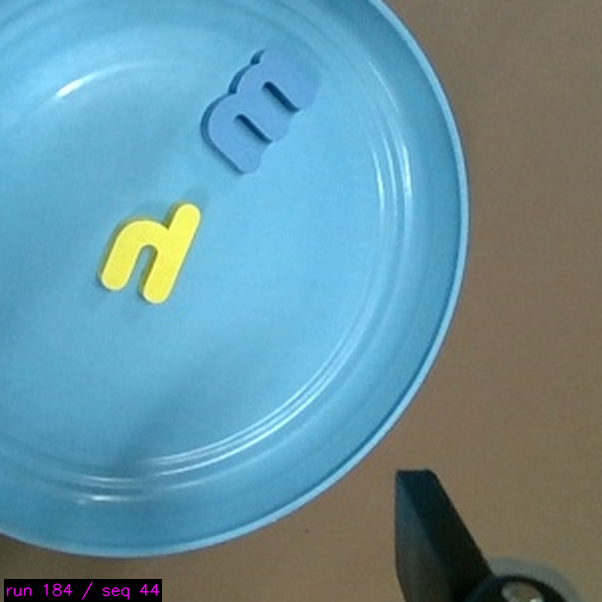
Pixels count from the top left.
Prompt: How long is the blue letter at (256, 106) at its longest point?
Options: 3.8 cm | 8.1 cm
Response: 3.8 cm

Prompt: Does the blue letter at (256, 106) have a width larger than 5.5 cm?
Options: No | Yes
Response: No

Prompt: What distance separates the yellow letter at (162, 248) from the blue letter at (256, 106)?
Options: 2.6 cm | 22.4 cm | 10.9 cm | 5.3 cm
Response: 5.3 cm

